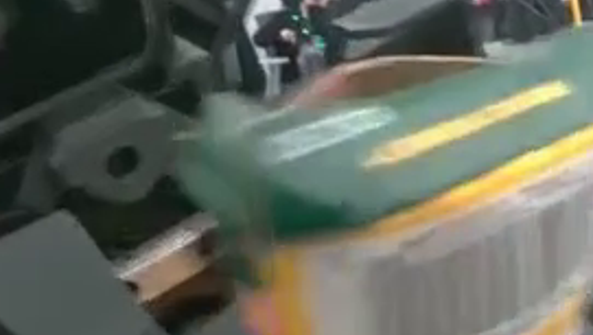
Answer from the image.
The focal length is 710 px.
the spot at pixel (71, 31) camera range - 14.2 centimeters
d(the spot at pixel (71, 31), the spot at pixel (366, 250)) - 10.2 centimeters
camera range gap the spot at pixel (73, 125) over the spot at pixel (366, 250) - 8.9 centimeters
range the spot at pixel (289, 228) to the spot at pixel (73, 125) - 10.1 centimeters
